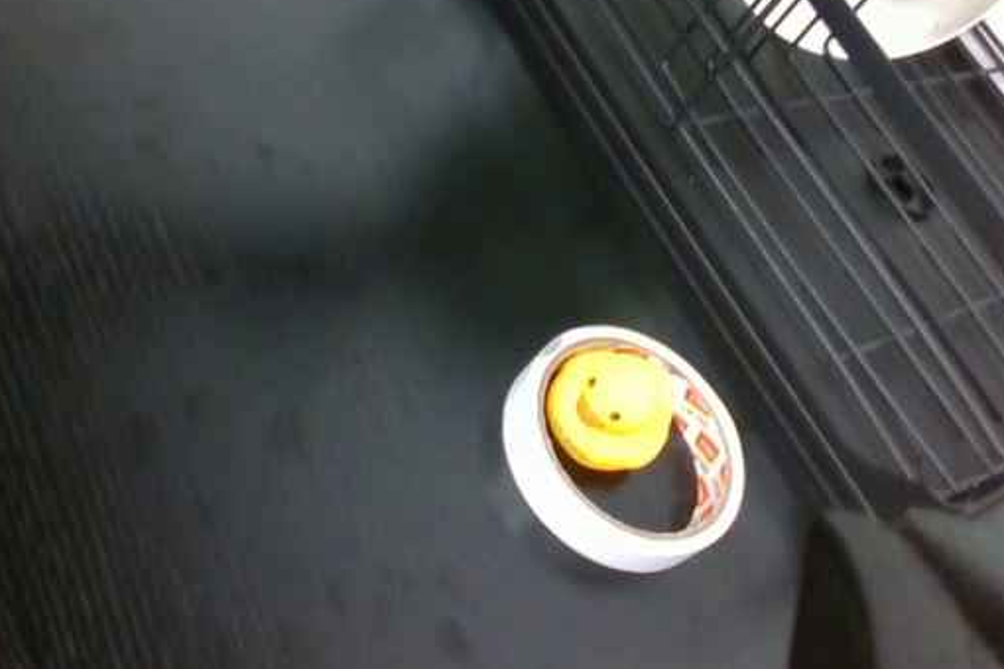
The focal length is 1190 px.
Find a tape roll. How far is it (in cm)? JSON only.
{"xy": [623, 547], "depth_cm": 42.7}
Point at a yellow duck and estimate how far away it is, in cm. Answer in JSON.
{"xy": [609, 396], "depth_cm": 43.5}
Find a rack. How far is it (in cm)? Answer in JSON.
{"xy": [849, 209], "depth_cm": 58.7}
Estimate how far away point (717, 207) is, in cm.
54.6
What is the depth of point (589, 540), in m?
0.429
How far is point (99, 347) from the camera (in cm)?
39.8
